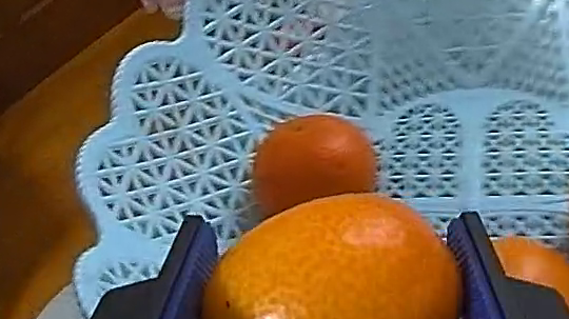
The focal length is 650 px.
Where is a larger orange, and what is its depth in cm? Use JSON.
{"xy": [311, 157], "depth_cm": 18.8}
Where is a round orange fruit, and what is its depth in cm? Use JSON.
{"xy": [334, 303], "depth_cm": 9.3}
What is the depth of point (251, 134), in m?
0.222
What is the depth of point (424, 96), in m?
0.238
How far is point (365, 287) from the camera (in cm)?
9.4
